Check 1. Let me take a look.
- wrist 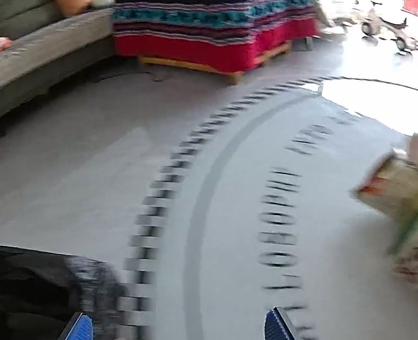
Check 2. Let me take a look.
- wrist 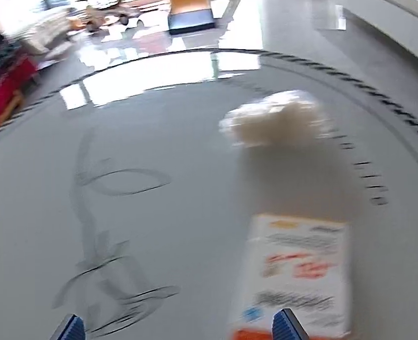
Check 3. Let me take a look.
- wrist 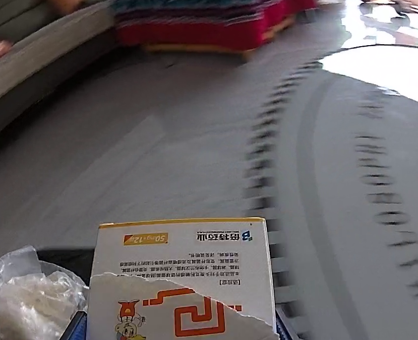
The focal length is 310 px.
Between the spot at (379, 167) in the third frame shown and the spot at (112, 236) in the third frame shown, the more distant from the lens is the spot at (379, 167) in the third frame shown.
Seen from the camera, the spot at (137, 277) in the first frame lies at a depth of 22.2 cm.
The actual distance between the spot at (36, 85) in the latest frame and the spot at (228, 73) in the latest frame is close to 95.5 cm.
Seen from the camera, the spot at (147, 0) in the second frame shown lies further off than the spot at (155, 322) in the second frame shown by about 236.7 cm.
